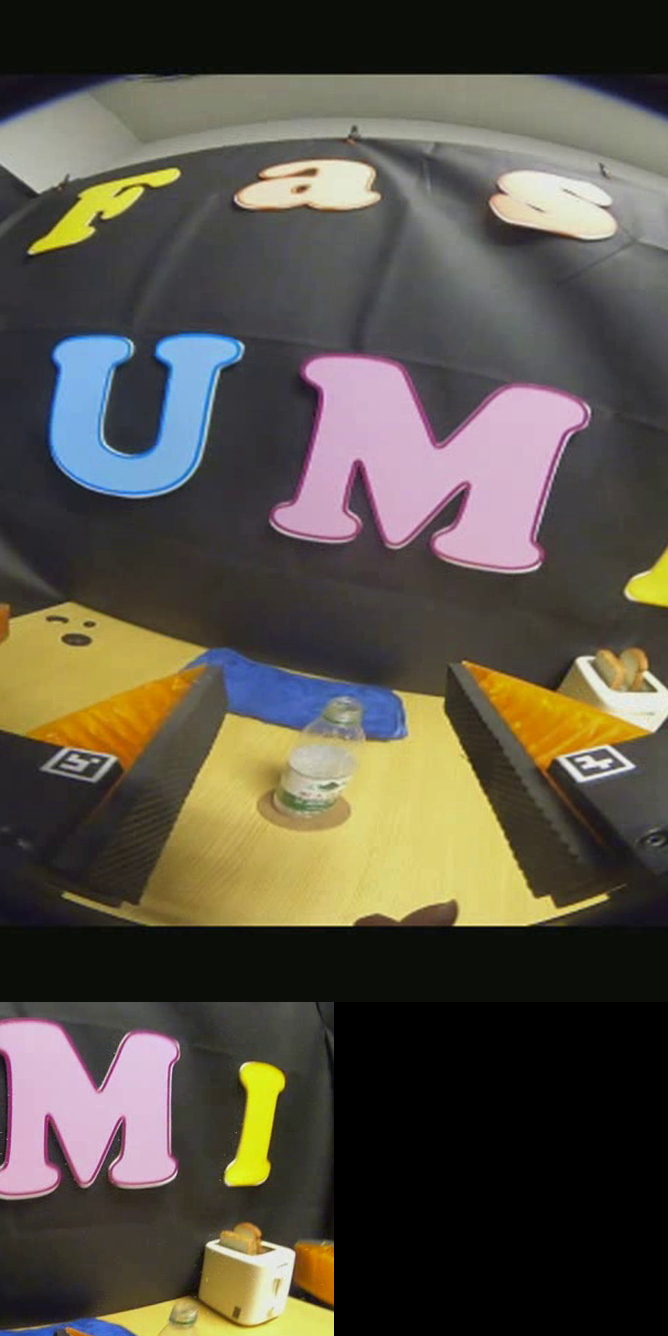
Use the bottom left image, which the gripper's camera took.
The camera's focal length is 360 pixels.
Looking through the camera, the point at (225,1322) is about 28.2 in away.
The straight-line distance between the point at (132,1230) and the point at (10,1157) is 11.3 in.
The estimated distance from the point at (6,1197) to the point at (225,1322) is 22.0 in.
Of the point at (132,1230) and the point at (250,1092), the lower depth value goes to the point at (132,1230).
The estimated distance from the point at (154,1158) to the point at (250,1092) is 12.6 in.
Between the point at (154,1158) and the point at (10,1157), the one that lies farther from the camera is the point at (154,1158).
The distance between the lens and the point at (6,1197) is 19.3 in.
